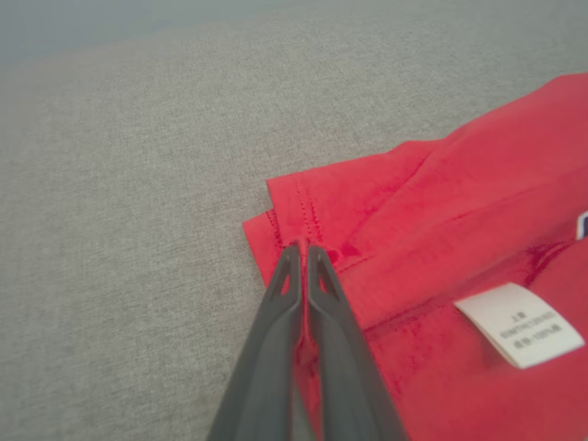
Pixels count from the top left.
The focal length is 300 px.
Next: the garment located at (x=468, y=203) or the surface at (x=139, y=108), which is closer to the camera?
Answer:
The garment located at (x=468, y=203).
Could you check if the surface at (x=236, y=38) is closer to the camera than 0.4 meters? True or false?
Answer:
True
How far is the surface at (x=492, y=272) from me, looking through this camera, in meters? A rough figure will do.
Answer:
0.11 meters or so.
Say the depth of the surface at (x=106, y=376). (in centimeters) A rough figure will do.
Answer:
Depth: 12 centimeters.
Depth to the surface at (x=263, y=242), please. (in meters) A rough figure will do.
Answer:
Approximately 0.14 meters.
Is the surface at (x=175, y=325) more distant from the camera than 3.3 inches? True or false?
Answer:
True
